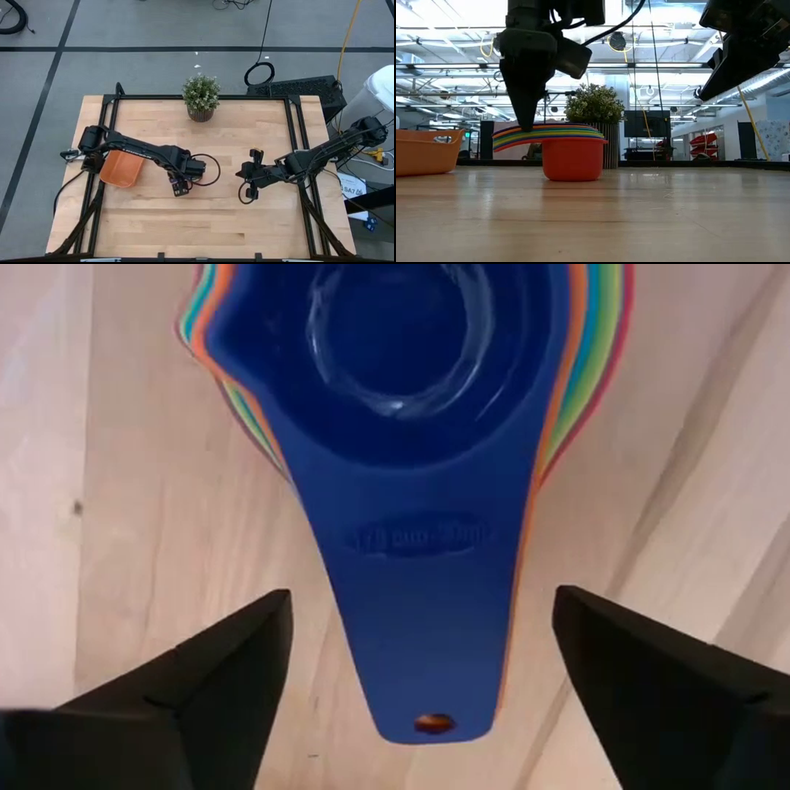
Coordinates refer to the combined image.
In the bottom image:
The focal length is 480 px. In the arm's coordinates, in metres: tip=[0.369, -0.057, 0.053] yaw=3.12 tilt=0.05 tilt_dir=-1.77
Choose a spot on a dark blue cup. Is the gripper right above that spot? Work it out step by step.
Dark blue cup: at (426, 425)
Spot straight below the gripper: (426, 614)
Gap right in the image: about -0.003 m
Gap up in the image: about 0.043 m
Image right, in the arm's axes = (cos(yaw), sin(yaw)) = (cos(3.12), sin(3.12)) = (-1.000, 0.022)
Image up, in the arm's axes = (-sin(yaw), cos(yaw)) = (-0.022, -1.000)
Move = gap right * image right + gap up * image up = -0.003 * (-1.000, 0.022) + 0.043 * (-0.022, -1.000) = (0.002, -0.043) m
Goal = tip + move = (0.369, -0.057) + (0.002, -0.043) = (0.371, -0.100) m
Distance to move = sqrt(0.002^2 + (-0.043)^2) = 0.043 m
Lined up (within 0.02 m)? 0.043 >= 0.02, so no
